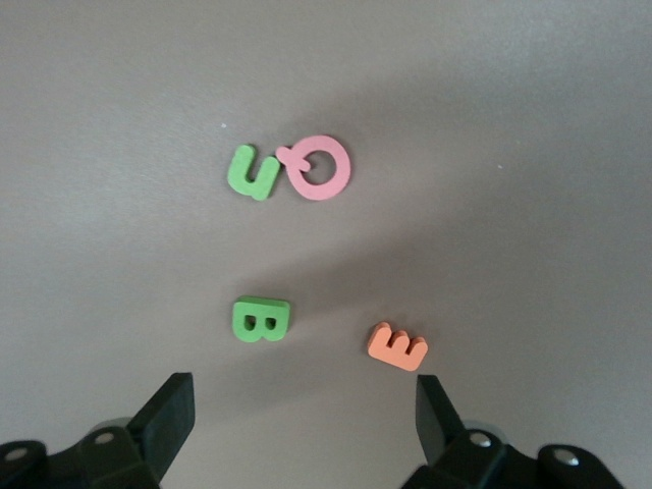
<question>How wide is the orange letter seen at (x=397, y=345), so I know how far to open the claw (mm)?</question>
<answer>The orange letter seen at (x=397, y=345): about 21 mm.</answer>
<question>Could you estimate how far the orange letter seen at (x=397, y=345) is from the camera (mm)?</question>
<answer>Close to 228 mm.</answer>
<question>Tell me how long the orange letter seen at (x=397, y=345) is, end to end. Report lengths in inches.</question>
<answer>I'd guess 1.4 in.</answer>
